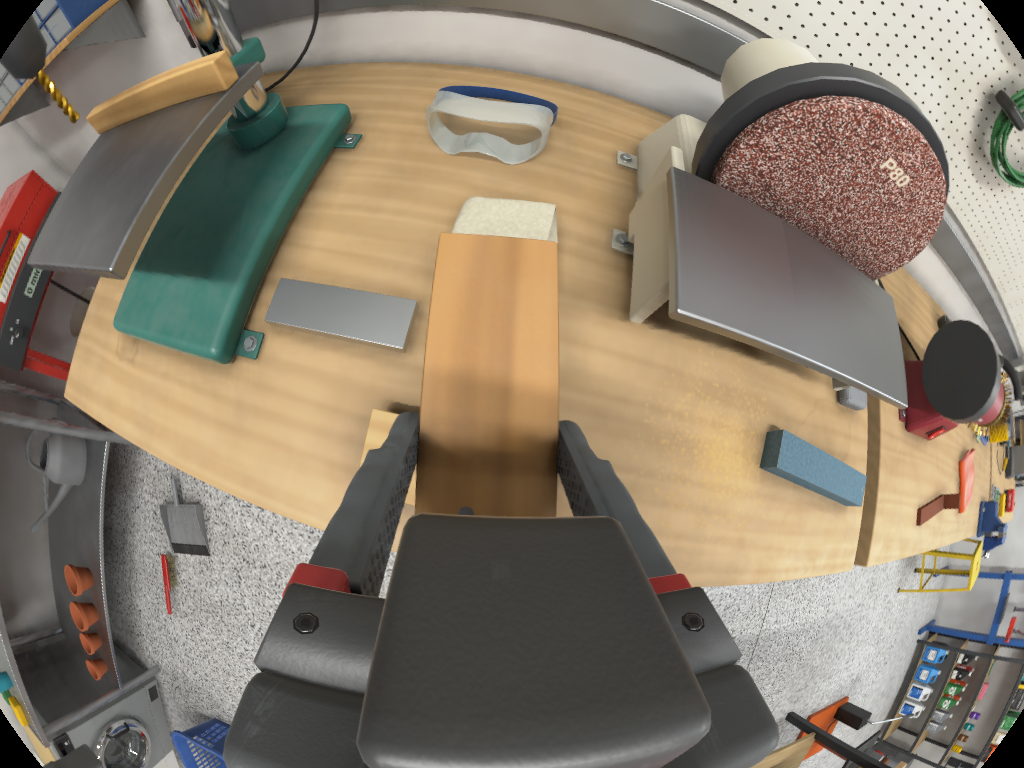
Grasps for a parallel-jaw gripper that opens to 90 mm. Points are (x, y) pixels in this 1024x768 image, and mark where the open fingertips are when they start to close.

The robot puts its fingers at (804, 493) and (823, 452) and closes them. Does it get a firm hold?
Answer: Yes

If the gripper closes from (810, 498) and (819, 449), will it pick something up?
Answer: Yes

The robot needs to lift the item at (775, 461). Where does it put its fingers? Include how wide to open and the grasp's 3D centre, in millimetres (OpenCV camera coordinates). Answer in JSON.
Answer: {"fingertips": [[817, 505], [828, 449]], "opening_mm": 79, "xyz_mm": [417, 125, 353]}

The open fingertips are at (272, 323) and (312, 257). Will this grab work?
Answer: No

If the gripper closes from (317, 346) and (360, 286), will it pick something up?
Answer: Yes

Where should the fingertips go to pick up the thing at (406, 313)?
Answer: [[327, 348], [350, 283]]

